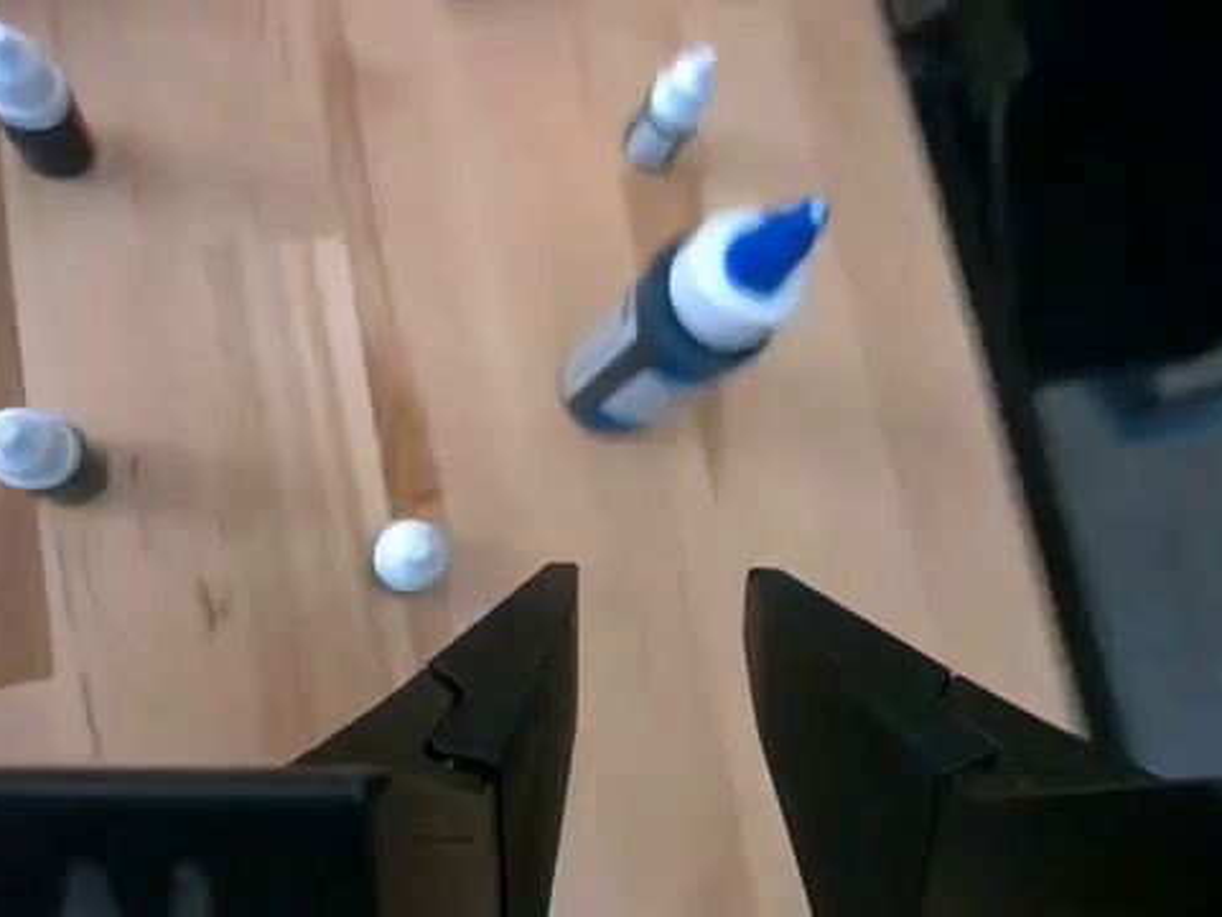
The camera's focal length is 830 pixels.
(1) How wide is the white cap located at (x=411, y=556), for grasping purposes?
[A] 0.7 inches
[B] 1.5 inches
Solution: A
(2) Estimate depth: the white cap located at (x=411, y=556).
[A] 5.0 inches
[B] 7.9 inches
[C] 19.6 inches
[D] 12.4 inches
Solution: B
